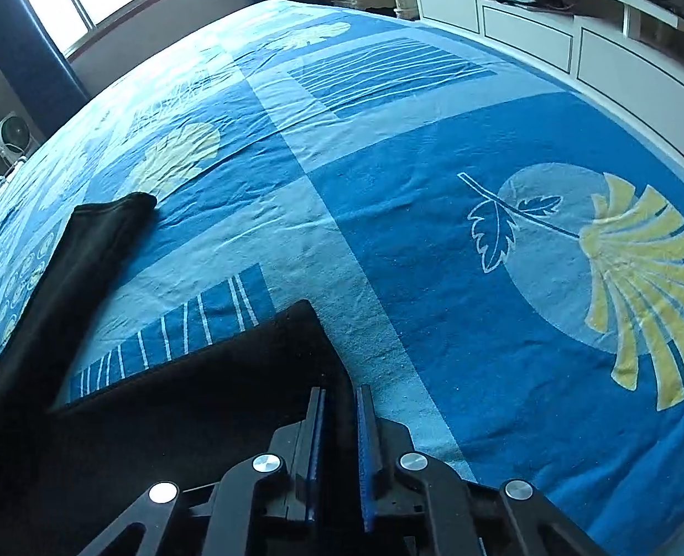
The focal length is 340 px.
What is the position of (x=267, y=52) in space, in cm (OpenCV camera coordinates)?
(-10.2, -31.7, 39.0)

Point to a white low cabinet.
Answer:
[587, 47]

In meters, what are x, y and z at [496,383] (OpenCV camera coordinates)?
(0.052, 0.034, 0.101)

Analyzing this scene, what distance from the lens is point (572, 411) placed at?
0.290ft

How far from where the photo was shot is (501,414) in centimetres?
9.6

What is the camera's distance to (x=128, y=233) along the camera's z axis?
0.198 meters

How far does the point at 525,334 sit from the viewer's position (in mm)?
108

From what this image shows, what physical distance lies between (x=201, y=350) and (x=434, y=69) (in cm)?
27.1

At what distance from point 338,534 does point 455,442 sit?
1.85 inches

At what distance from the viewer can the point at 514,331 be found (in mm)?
110

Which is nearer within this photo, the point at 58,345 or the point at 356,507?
the point at 356,507

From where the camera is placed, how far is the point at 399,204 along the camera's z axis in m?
0.154

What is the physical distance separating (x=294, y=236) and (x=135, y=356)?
0.102 meters

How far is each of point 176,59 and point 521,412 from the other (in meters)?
0.987

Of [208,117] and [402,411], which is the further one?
[208,117]

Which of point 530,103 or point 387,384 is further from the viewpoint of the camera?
point 530,103

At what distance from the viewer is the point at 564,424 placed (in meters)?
0.087

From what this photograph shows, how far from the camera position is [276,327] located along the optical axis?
0.127 metres
